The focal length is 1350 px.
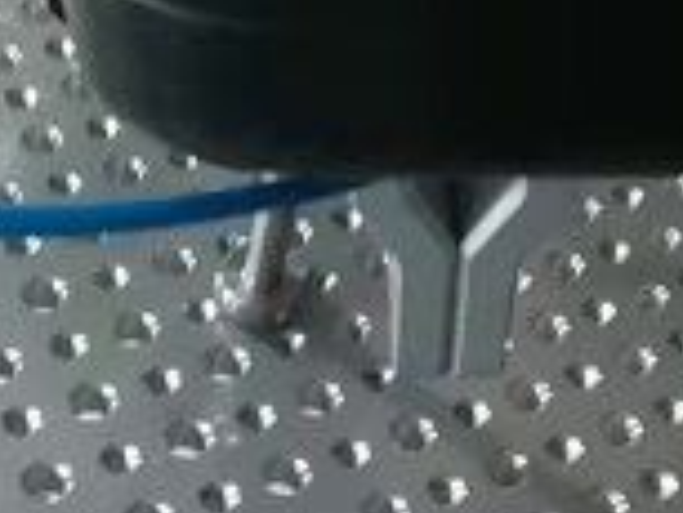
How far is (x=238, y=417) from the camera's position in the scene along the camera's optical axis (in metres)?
0.265

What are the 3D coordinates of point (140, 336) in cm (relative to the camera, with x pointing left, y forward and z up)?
(4.1, 27.9, -1.7)

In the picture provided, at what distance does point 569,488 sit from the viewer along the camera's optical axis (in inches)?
10.54

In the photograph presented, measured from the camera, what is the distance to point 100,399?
265 mm

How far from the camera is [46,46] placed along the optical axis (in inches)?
12.81

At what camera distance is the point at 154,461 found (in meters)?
0.255

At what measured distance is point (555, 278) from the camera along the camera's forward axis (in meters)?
0.305

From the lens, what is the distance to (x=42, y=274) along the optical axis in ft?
0.915

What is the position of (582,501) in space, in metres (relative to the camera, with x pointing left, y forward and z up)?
(-0.047, 0.266, -0.048)

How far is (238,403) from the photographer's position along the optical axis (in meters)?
0.266

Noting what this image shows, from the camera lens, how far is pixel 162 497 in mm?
250
